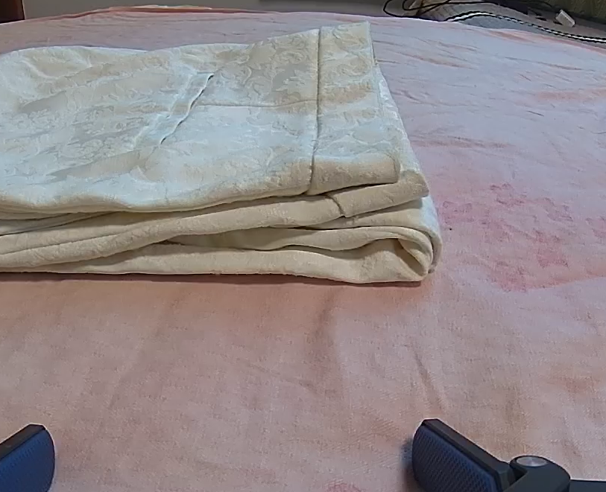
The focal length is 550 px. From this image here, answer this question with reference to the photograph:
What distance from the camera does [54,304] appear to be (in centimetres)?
18.0

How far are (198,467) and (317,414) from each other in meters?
0.036

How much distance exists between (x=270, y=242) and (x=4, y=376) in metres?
0.103

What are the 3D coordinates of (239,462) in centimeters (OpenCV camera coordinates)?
(-1.5, 5.5, 13.3)

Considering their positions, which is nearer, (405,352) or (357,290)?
(405,352)

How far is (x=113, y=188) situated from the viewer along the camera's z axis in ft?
0.631

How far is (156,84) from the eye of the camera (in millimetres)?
302

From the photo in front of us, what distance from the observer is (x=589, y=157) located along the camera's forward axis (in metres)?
0.320

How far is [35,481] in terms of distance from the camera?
0.112 metres

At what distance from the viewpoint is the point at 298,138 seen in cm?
24.1

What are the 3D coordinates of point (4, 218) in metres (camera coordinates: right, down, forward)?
(-0.109, -0.012, 0.186)

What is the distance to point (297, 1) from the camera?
4.341 feet

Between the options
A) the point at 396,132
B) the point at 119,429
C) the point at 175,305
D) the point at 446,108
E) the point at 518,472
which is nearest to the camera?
the point at 518,472

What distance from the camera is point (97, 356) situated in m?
0.161

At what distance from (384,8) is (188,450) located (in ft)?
4.386

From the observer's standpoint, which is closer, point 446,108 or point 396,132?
point 396,132

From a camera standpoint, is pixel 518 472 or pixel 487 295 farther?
pixel 487 295

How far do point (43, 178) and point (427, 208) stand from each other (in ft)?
0.482

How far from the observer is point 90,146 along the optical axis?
0.765 ft

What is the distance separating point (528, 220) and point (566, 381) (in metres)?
0.103

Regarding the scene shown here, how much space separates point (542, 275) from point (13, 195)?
20.3 cm

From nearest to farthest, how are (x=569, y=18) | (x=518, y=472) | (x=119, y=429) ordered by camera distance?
(x=518, y=472), (x=119, y=429), (x=569, y=18)

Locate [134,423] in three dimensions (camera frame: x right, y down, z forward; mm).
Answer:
(-45, 48, 141)
